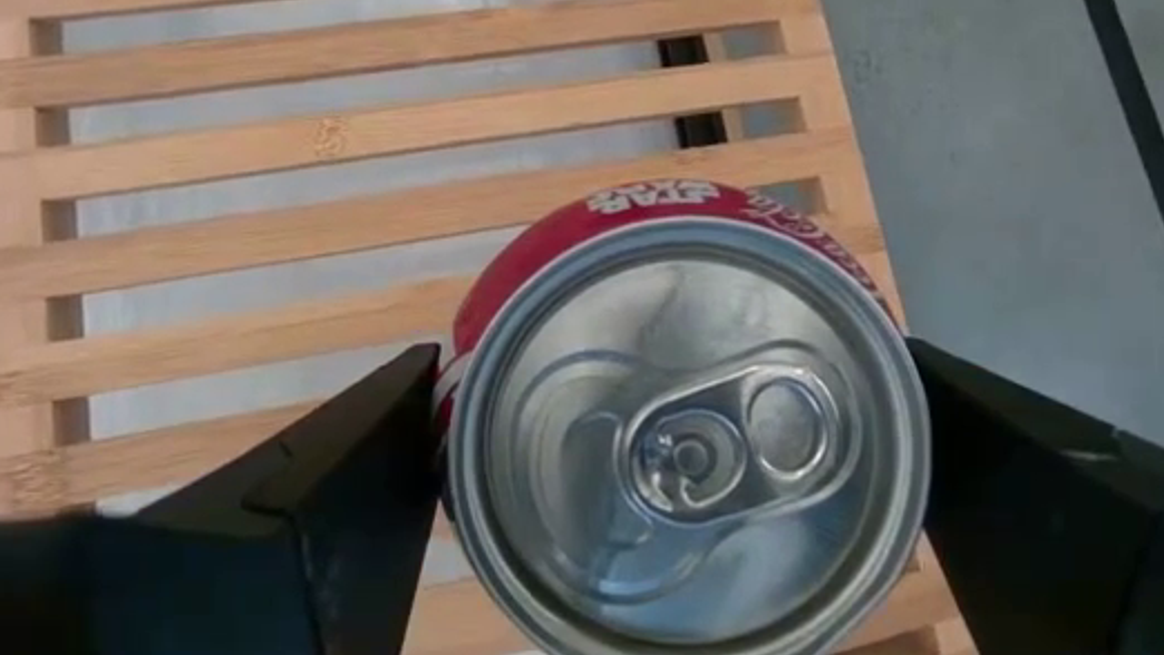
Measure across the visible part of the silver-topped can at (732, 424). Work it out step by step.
Actual size ≈ 5.7 cm
Opposite edges: (444, 424), (926, 424)
Size in the image = 926 − 444 = 482 px
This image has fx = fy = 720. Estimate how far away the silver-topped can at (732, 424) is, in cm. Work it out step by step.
Distance = focal length × actual size ÷ size in the image = 720 × 5.7 ÷ 482 = 8.5 cm
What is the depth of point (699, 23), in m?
0.228
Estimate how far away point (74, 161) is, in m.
0.196
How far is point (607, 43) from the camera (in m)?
0.226
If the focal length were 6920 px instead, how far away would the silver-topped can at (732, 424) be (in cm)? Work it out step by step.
Distance = focal length × actual size ÷ size in the image = 6920 × 5.7 ÷ 482 = 81.8 cm
